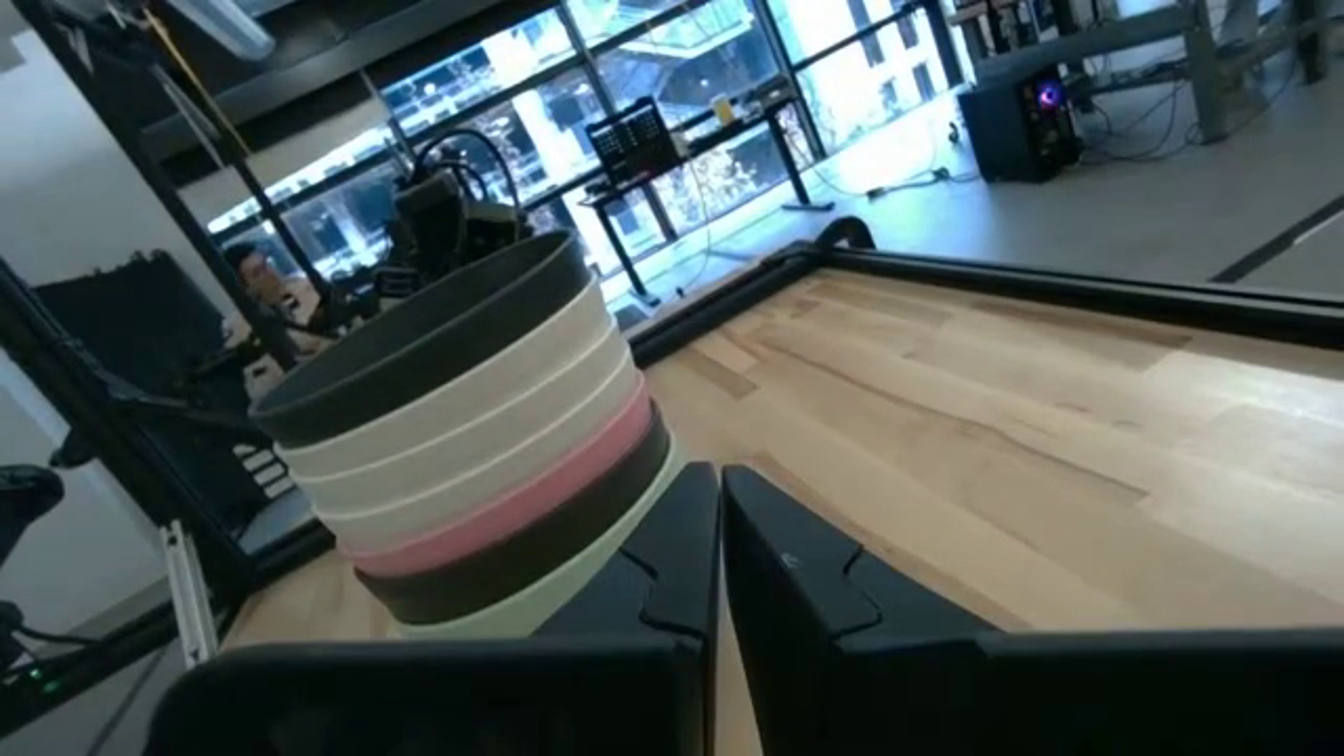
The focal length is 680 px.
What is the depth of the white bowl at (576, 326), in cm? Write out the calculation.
Physical size ≈ 12.4 cm
Opposite edges: (296, 476), (606, 312)
Size in pixels = √((606 - 296)² + (476 - 312)²) = 351 px
Distance from the camera = focal length · physical size / size in pixels = 680 · 12.4 / 351 = 24.0 cm
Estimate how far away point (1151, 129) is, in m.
3.337
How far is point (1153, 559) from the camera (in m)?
0.275
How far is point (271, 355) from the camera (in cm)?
188.2
